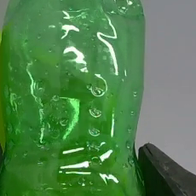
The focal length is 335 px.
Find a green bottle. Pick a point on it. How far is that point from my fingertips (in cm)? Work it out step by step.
Where the fingertips would meet: at (71, 148), depth ≈ 14.9 cm
Green bottle: at (70, 56), depth ≈ 11.5 cm
Forward = object depth − fingertip depth = 11.5 − 14.9 = -3.4 cm
Right of the fingertips ≈ 0.1 cm
Down from the fingertips ≈ -3.5 cm
Distance = √(forward² + right² + down²) = √((-3.4)² + 0.1² + (-3.5)²) = 4.9 cm
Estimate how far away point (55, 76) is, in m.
0.115
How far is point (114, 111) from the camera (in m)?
0.120
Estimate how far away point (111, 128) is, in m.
0.119
